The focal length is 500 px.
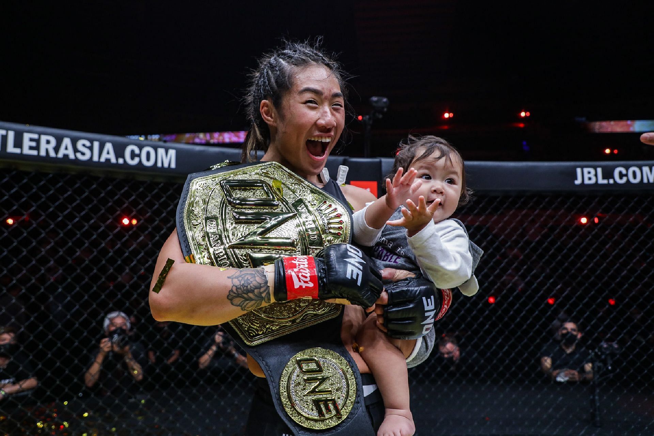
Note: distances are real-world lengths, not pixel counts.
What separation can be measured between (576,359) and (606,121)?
10.1 feet

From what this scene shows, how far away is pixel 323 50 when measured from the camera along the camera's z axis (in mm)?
1284

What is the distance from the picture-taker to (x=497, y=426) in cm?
306

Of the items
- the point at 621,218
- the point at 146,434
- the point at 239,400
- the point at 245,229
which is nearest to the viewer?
the point at 245,229

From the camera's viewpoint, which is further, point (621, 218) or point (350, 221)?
point (621, 218)

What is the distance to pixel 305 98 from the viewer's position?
104cm

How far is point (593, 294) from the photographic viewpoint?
14.8 ft

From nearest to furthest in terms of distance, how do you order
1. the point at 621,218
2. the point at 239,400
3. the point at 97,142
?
the point at 97,142 → the point at 239,400 → the point at 621,218

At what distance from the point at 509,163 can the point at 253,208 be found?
1.15 m

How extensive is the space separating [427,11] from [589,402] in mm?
3068

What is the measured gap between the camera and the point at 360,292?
0.88 m

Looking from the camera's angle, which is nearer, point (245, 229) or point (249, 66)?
point (245, 229)

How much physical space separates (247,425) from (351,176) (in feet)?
2.99

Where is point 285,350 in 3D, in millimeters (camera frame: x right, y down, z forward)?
(-81, 261, 976)

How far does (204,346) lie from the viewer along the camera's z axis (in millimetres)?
3348

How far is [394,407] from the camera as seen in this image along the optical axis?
1.01 meters

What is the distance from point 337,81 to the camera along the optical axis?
111cm

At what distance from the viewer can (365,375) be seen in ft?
3.43

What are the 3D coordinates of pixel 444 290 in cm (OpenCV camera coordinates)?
(28, 17, 118)

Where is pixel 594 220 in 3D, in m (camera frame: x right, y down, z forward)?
(2.39, 0.02, 4.42)

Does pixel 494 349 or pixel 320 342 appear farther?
pixel 494 349

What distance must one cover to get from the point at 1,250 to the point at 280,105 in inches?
144

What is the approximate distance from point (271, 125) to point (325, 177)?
180 millimetres
